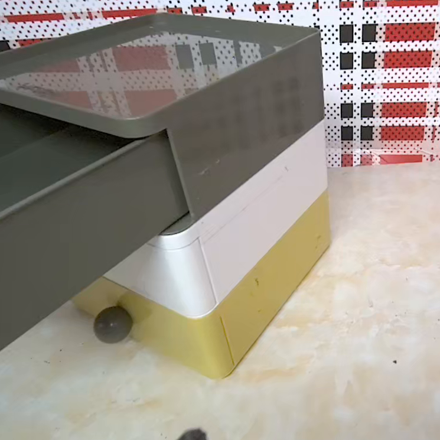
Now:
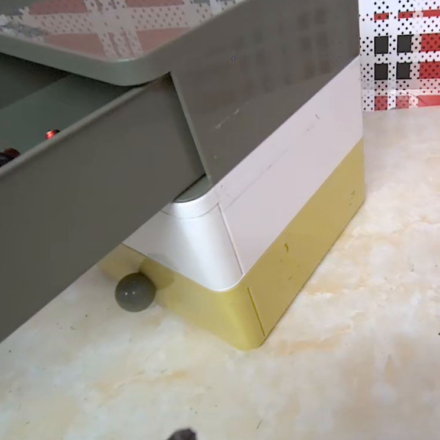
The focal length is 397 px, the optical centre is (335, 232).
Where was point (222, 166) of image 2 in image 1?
[204, 206]
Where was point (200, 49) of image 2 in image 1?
[190, 111]
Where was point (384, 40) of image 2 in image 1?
[349, 106]
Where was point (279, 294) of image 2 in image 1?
[249, 325]
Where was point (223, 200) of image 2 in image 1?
[203, 234]
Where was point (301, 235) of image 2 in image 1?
[270, 272]
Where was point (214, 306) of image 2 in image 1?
[188, 336]
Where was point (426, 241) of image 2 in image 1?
[384, 280]
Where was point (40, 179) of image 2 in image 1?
[55, 208]
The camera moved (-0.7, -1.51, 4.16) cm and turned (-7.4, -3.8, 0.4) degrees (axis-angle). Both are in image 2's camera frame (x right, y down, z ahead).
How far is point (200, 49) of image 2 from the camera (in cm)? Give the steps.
Same point in image 1: (190, 111)
Lens distortion: small, but non-square pixels can throw off triangulation
Estimated depth ≈ 18.9 cm
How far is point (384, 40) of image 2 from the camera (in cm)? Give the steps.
Same point in image 1: (349, 106)
Lens distortion: small, but non-square pixels can throw off triangulation
Estimated depth ≈ 51.7 cm
